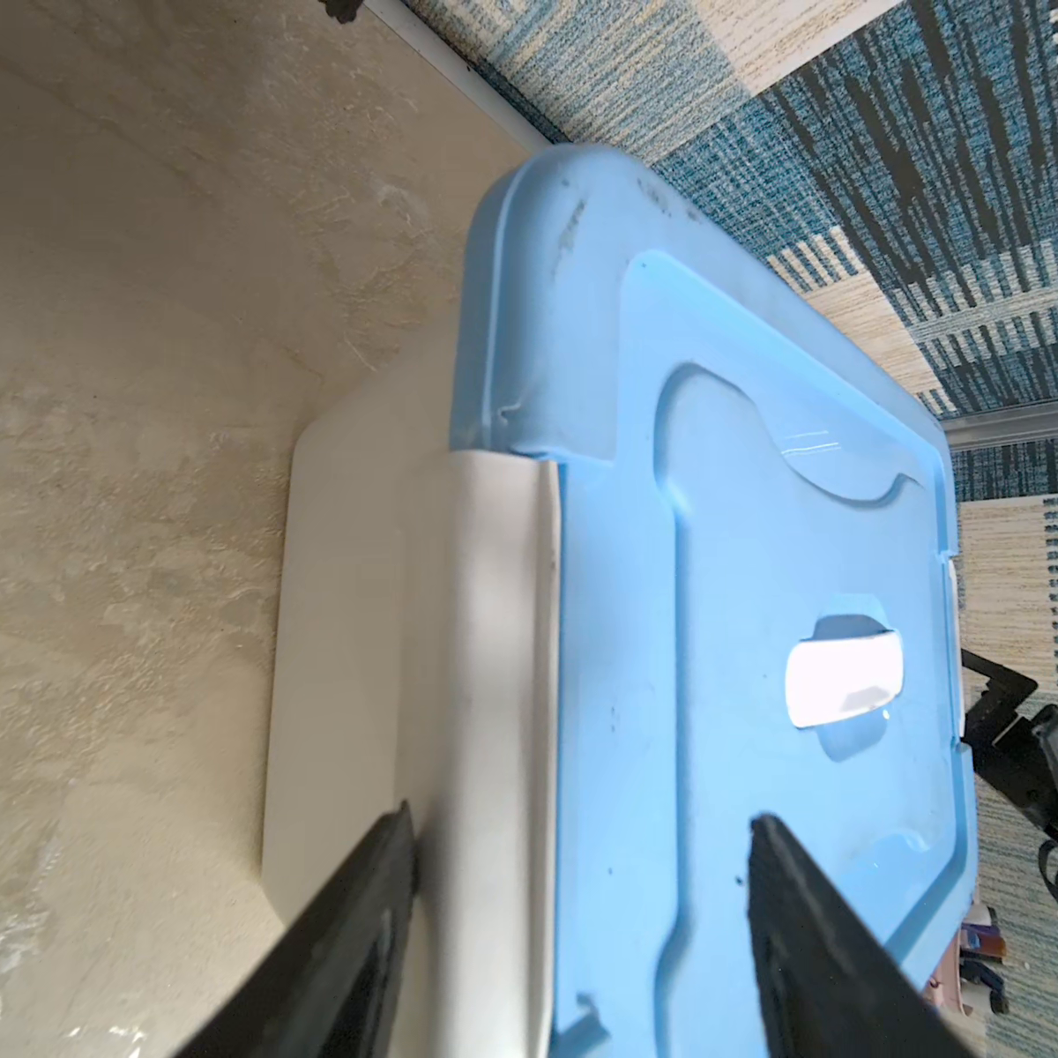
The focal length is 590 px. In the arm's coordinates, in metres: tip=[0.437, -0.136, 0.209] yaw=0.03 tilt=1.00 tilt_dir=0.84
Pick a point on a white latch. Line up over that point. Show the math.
White latch: pixel (502, 642)
Spot straight below the gripper: (547, 843)
Offset right in the picture ~ -0.009 m
Offset up in the picture ~ 0.030 m
Picture right, in the arm's axes = (cos(yaw), sin(yaw)) = (cos(0.03), sin(0.03)) = (1.000, 0.030)
Picture up, in the arm's axes = (-sin(yaw), cos(yaw)) = (-0.030, 1.000)
Move = offset right * picture right + offset up * picture up = -0.009 * (1.000, 0.030) + 0.030 * (-0.030, 1.000) = (-0.010, 0.030) m
Target = tip + move = (0.437, -0.136) + (-0.010, 0.030) = (0.427, -0.106) m
Length of the move = sqrt((-0.010)**2 + 0.030**2) = 0.032 m
Lined up to begin with (within 0.02 m)? 0.032 >= 0.02, so no
